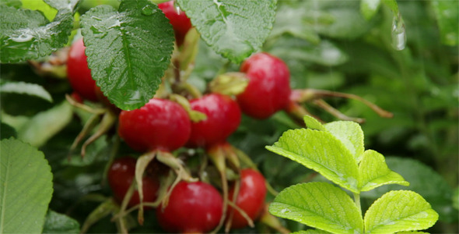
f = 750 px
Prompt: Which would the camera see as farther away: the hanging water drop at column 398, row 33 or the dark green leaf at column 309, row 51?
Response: The dark green leaf

